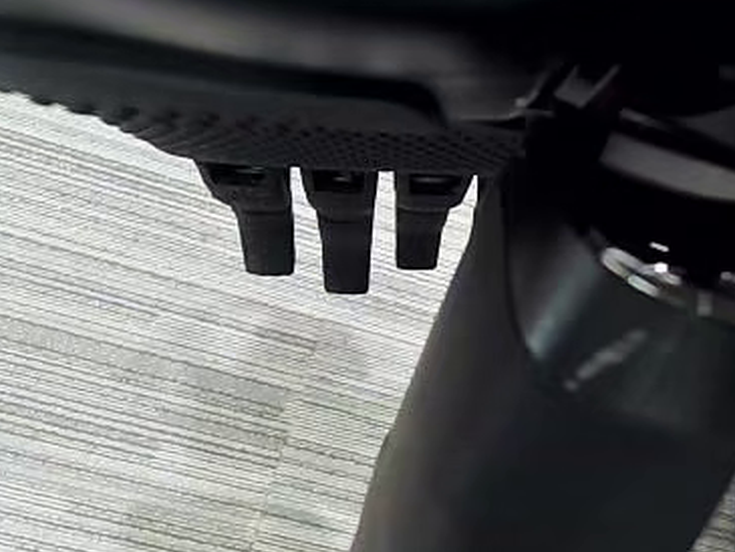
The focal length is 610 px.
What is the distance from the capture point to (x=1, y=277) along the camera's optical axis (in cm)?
61.6

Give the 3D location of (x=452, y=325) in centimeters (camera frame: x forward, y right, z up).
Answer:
(7.8, 1.1, -0.6)

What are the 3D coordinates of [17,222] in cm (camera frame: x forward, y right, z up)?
(63.1, -33.8, 5.2)

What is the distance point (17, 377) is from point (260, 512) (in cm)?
25.5

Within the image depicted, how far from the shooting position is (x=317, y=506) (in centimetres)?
57.8

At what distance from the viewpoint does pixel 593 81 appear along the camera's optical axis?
6.1 cm

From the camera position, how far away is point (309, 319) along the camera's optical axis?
2.043 feet

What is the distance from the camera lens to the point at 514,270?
0.218ft

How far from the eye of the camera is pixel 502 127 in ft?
0.238

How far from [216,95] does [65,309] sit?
61.1 cm

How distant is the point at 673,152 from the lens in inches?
2.45

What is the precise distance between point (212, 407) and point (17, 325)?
19.6 cm

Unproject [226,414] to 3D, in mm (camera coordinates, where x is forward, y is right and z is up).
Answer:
(595, -132, -131)

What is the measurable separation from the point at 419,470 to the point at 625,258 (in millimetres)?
41

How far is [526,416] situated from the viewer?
0.217ft

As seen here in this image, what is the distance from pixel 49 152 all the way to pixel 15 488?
1.057 ft

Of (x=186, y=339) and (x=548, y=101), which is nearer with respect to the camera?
(x=548, y=101)

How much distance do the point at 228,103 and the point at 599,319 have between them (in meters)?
0.045

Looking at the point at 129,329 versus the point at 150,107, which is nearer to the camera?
the point at 150,107

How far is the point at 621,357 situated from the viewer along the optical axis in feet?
0.191

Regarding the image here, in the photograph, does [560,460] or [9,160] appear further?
[9,160]
